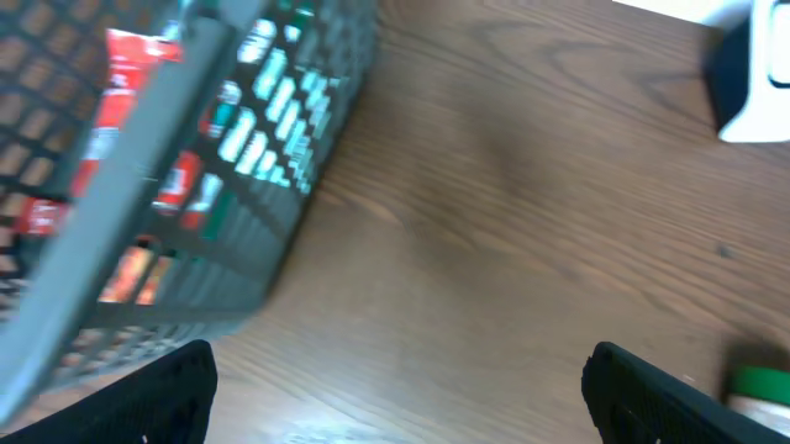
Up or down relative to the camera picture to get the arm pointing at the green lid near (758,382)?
down
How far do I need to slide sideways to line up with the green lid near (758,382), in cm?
right: 28.9
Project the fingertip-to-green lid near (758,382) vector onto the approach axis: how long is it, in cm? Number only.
15.9
